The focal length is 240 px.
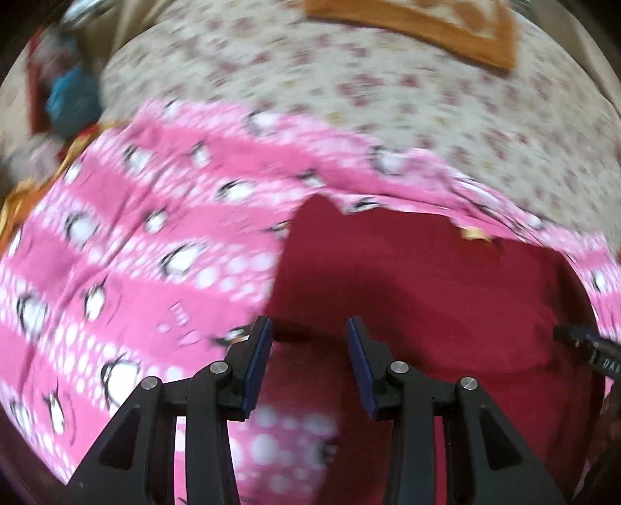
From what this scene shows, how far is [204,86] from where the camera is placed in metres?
0.323

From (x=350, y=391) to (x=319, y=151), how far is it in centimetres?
29.3

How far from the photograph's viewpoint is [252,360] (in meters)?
0.085

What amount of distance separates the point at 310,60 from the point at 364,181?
0.233m

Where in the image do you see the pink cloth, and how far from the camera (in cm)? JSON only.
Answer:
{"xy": [116, 248], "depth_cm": 23.1}

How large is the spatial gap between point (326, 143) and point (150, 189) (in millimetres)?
263

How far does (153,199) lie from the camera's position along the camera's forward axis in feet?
0.927

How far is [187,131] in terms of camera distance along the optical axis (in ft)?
1.047

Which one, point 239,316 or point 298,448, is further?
point 239,316

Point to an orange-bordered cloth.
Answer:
[427, 27]

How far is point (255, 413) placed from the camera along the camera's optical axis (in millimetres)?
132

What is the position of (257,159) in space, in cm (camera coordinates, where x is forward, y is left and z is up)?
(32.9, 8.0, 15.1)

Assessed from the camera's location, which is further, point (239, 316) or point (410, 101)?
point (410, 101)

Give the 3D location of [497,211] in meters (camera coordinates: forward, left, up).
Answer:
(0.287, -0.295, 0.078)

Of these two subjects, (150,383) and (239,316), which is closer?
(150,383)

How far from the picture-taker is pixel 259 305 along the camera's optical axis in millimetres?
192

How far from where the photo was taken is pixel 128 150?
0.863 feet

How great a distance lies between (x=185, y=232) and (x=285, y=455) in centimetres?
25.0

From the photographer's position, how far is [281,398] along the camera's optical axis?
0.141 meters
